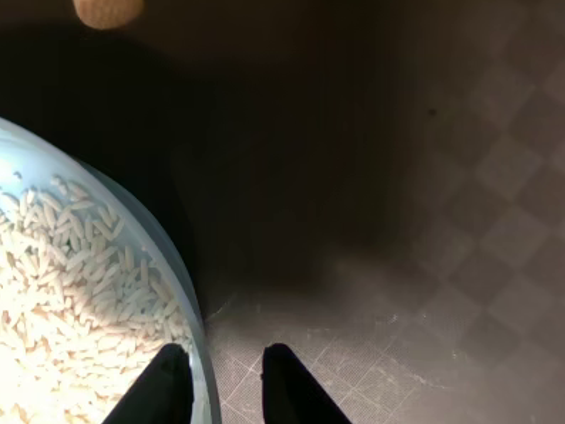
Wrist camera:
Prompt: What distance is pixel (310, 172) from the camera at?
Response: 119 millimeters

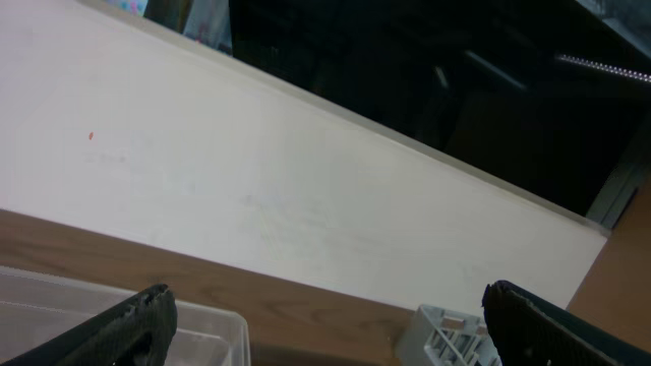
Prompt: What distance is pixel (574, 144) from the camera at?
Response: 865 millimeters

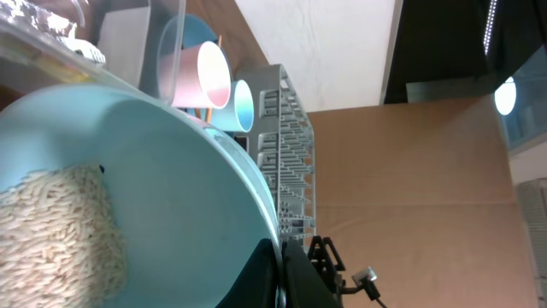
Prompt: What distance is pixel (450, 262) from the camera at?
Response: 996 millimeters

